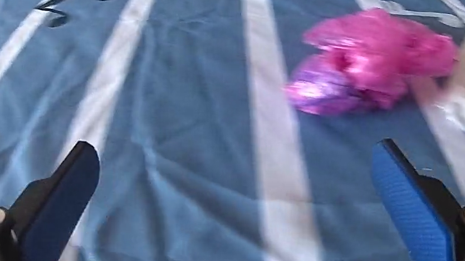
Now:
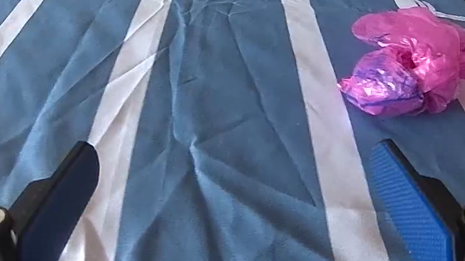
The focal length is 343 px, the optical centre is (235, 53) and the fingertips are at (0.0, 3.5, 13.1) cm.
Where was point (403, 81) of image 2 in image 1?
[335, 81]
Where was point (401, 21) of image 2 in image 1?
[353, 24]
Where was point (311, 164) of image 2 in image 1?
[251, 161]
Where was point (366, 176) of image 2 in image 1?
[308, 171]
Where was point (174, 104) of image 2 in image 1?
[136, 115]
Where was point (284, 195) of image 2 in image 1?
[223, 188]
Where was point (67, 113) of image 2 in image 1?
[49, 126]
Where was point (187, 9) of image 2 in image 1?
[157, 29]
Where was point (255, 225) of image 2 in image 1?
[196, 214]
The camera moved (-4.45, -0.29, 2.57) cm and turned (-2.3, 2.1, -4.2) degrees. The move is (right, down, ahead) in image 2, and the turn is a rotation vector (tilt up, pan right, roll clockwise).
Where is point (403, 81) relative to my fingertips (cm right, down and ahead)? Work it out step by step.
Match in image 1: (335, 81)
Lens distortion: too large to triangulate
Estimated depth ≈ 18.1 cm
Right of the camera ≈ 9.7 cm
Down from the camera ≈ 1.7 cm
Offset = (right, down, depth) - fingertips = (9.7, 1.7, 18.1) - (0.0, 3.5, 13.1) = (9.7, -1.8, 5.0) cm
Between the fingers? no
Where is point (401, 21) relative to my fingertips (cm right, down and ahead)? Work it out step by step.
Match in image 1: (353, 24)
Lens distortion: too large to triangulate
Estimated depth ≈ 25.5 cm
Right of the camera ≈ 13.5 cm
Down from the camera ≈ -2.5 cm
Offset = (right, down, depth) - fingertips = (13.5, -2.5, 25.5) - (0.0, 3.5, 13.1) = (13.5, -6.0, 12.4) cm
Between the fingers? no
